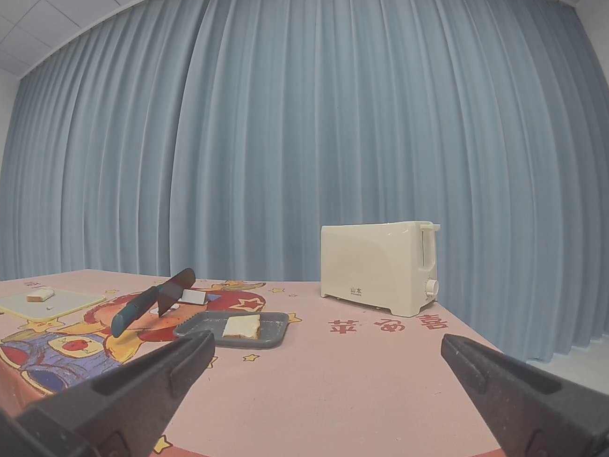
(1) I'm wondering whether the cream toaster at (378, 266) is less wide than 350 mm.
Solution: yes
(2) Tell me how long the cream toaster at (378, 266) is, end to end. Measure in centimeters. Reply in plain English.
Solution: The overall length of the cream toaster at (378, 266) works out to 23.6 cm.
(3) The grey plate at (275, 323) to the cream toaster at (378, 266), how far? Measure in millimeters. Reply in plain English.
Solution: The cream toaster at (378, 266) lies at a distance from the grey plate at (275, 323) of about 199 mm.
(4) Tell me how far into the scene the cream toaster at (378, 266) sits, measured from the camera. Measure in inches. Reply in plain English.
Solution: The cream toaster at (378, 266) lies at roughly 16.6 in from the camera.
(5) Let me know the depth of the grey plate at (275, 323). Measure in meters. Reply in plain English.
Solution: In camera coordinates, the grey plate at (275, 323) has a depth of 0.365 m.
